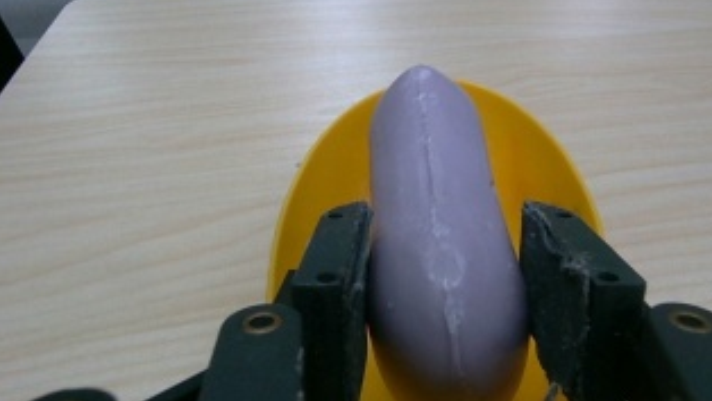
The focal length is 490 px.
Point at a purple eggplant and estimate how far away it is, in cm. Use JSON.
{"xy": [441, 241], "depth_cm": 8.3}
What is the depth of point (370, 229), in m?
0.094
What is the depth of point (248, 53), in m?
0.270
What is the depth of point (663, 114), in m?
0.238
